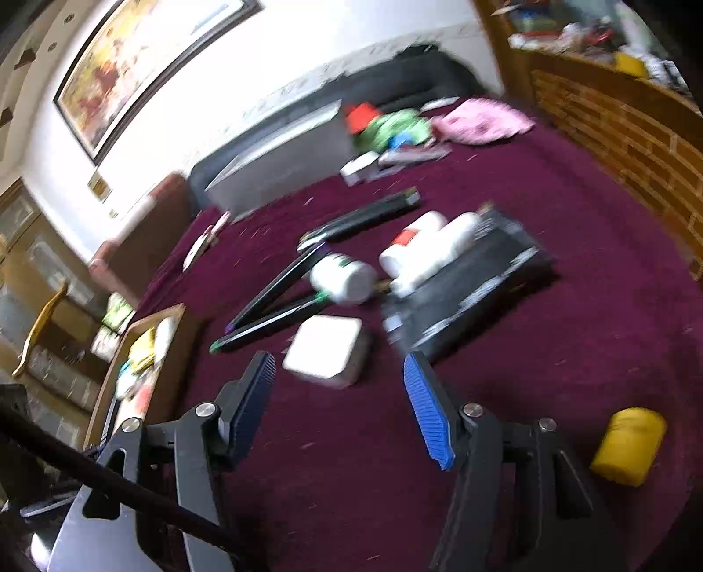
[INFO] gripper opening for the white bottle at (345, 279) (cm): 3.9
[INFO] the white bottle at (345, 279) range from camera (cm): 21.1
